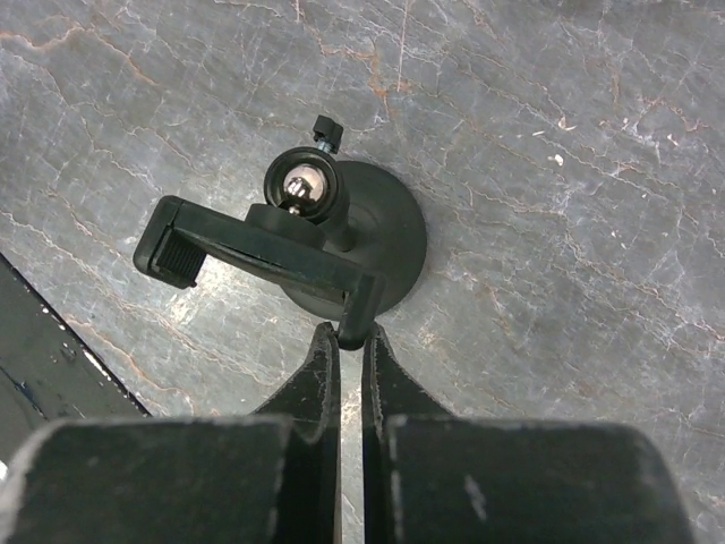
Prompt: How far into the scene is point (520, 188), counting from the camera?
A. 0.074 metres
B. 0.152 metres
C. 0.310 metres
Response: C

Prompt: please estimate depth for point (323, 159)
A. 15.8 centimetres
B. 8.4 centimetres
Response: A

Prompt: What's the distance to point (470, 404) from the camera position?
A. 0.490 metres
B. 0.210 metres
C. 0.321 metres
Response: C

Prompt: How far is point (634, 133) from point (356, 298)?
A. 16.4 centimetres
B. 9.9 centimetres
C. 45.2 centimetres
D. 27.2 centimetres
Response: D

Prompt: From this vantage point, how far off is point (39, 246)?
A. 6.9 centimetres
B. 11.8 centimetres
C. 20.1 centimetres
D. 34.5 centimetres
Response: D

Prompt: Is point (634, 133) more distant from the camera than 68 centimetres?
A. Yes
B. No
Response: B

